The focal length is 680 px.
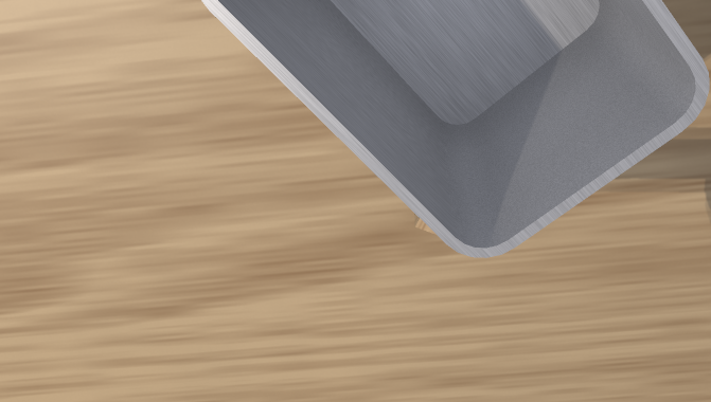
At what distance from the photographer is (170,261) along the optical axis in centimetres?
27.3

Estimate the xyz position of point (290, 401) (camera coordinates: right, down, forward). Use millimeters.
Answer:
(-29, 90, 307)

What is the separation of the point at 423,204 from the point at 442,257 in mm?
108

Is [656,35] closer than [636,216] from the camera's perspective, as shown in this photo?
Yes

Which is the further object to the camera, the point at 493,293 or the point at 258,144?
the point at 493,293

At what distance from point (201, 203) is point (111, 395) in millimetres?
113

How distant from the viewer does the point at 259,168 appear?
251 mm

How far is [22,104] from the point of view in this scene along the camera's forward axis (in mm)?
244

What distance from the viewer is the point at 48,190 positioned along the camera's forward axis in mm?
260

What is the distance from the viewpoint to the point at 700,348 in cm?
28.1

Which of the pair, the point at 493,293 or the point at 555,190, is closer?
the point at 555,190

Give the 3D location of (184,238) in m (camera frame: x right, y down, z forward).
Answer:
(-0.066, 0.015, 0.268)

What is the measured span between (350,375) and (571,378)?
0.097m

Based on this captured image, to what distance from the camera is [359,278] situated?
0.273 metres

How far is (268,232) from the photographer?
10.41 inches

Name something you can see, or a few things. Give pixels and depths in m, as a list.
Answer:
- bin (468, 69): 0.225 m

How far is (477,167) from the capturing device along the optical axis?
204 mm

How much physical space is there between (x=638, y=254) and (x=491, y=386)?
88 millimetres
